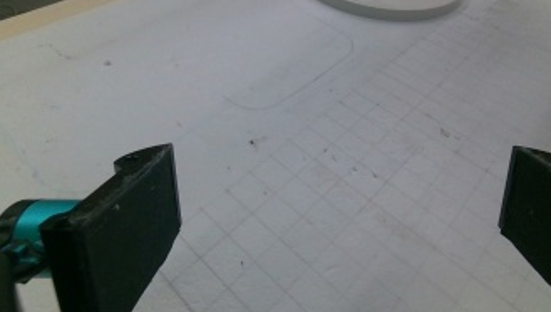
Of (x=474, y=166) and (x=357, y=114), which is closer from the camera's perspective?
(x=474, y=166)

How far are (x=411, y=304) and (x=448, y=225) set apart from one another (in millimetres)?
57

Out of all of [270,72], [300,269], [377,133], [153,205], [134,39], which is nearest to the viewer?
[153,205]

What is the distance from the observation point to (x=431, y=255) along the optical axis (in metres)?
0.21

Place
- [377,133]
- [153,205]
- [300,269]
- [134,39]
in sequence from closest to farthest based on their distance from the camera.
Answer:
[153,205], [300,269], [377,133], [134,39]

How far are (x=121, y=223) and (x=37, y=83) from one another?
29.0 cm

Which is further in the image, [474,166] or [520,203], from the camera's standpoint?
[474,166]

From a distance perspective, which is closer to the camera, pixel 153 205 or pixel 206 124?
pixel 153 205

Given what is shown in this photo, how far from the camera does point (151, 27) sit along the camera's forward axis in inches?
13.90

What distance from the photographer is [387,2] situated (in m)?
0.37

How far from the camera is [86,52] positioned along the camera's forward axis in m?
0.33

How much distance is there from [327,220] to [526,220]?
145 mm

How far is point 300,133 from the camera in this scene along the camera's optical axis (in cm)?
26.7

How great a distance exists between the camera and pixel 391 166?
24.8cm

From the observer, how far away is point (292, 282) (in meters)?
0.20

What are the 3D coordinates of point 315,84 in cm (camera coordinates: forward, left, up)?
(30.2, -3.4, 6.0)

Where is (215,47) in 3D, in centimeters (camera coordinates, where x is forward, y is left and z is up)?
(33.3, 5.4, 9.9)

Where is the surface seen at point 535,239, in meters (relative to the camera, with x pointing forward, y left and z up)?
(0.079, -0.059, -0.019)

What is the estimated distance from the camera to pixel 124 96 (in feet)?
0.96

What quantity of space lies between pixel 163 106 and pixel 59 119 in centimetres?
7.3

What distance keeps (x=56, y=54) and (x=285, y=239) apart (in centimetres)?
26.3

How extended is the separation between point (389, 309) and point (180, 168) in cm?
15.4

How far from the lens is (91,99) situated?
289 mm
